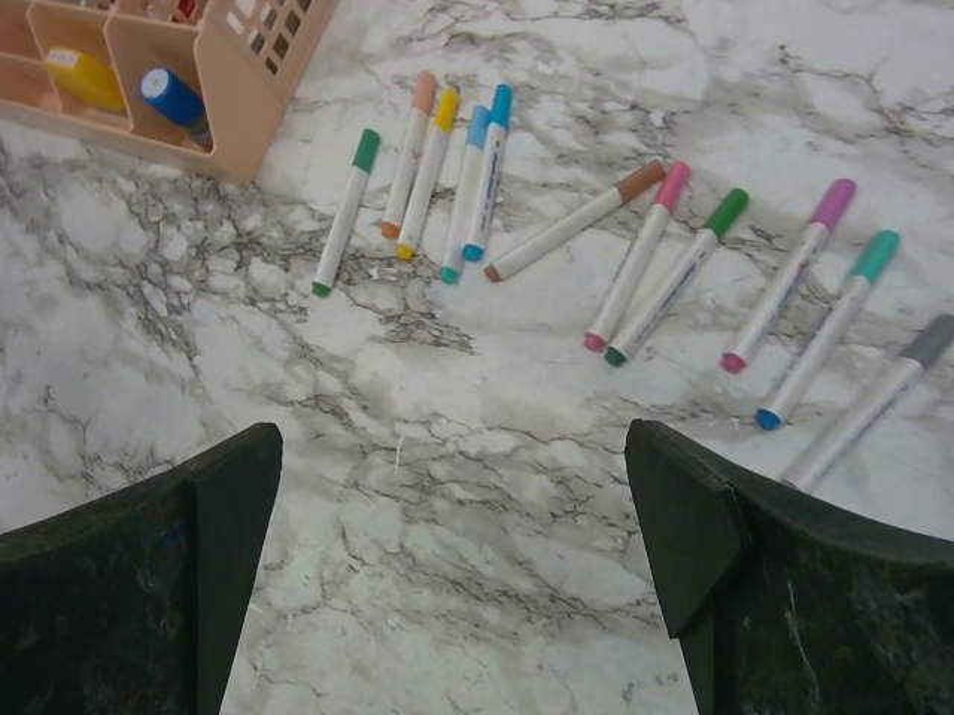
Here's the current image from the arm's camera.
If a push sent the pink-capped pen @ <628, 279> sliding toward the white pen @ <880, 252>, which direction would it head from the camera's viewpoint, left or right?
right
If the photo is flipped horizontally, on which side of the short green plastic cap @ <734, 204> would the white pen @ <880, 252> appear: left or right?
left
